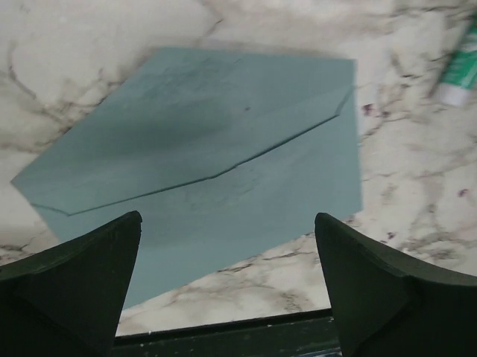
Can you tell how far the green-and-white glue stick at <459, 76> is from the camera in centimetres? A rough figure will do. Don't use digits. twenty centimetres
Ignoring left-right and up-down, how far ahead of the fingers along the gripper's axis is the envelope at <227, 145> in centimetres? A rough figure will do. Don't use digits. six centimetres
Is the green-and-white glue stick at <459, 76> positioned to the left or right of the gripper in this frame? right
